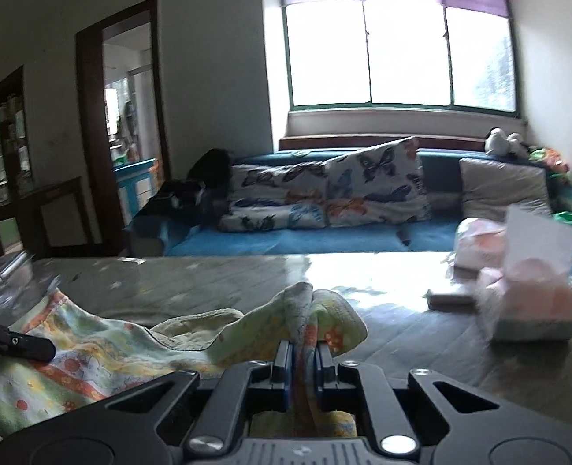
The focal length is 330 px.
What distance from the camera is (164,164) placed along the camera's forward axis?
2.305 m

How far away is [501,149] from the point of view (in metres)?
1.761

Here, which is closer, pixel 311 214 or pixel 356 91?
pixel 311 214

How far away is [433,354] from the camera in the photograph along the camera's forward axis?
29.8cm

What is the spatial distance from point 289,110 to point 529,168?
1941 millimetres

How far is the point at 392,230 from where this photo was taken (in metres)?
1.629

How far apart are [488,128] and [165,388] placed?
2992 mm

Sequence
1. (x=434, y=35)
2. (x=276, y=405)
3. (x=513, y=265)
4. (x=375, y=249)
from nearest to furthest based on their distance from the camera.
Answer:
(x=276, y=405), (x=513, y=265), (x=375, y=249), (x=434, y=35)

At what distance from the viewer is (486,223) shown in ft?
1.539

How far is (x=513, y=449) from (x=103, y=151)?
3.066m

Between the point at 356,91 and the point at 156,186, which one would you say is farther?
the point at 156,186

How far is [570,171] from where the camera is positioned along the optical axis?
5.346 feet

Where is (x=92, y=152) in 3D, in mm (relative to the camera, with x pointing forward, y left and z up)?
(2392, 1643, 718)

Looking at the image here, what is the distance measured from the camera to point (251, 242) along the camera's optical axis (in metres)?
1.613

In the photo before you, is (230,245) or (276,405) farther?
(230,245)

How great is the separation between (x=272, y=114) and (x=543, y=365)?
6.921ft

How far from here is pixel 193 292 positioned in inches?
19.07

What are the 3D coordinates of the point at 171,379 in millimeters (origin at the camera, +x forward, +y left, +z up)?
(80, 32, -40)

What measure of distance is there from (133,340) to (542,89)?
2.977 m

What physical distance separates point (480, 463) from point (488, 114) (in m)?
3.086

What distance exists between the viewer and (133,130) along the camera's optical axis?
3942 millimetres

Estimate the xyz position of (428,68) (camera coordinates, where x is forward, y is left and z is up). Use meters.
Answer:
(2.386, -1.193, 1.456)

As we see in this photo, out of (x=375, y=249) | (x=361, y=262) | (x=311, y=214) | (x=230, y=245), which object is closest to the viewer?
(x=361, y=262)
